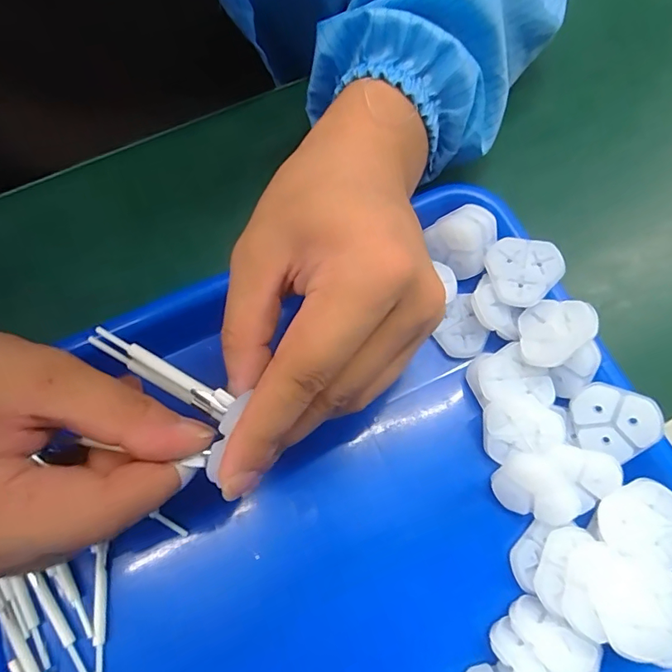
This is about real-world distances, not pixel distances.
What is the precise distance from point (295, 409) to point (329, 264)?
5.0 centimetres

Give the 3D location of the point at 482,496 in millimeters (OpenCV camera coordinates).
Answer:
(75, 82, 241)

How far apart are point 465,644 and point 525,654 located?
0.119 ft

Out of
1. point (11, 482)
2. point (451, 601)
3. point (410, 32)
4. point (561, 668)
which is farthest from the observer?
point (451, 601)

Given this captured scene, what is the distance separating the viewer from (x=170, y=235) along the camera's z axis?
310 millimetres

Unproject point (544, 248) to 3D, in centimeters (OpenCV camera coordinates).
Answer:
(10.7, -4.5, 24.2)

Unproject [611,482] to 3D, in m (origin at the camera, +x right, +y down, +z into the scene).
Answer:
(0.126, 0.067, 0.217)

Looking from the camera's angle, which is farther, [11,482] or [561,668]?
[561,668]

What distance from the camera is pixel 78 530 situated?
14.7 centimetres

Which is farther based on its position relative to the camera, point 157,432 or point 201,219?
point 201,219

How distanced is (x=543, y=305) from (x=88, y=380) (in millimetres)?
209

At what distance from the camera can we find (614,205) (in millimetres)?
314

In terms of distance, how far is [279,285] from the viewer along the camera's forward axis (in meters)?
0.183

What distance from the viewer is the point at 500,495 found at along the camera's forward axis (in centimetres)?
22.8

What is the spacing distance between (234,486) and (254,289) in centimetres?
7.2

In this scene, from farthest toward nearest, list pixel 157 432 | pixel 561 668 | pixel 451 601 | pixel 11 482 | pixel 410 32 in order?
pixel 451 601 > pixel 410 32 > pixel 561 668 > pixel 157 432 > pixel 11 482

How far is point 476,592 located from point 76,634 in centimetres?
18.7

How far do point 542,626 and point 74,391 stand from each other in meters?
0.211

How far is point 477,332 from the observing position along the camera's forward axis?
0.834ft

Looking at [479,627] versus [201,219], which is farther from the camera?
[201,219]

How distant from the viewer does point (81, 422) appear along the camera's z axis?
0.164m

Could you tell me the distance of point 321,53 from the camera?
226mm

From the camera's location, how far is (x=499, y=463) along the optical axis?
0.234 metres
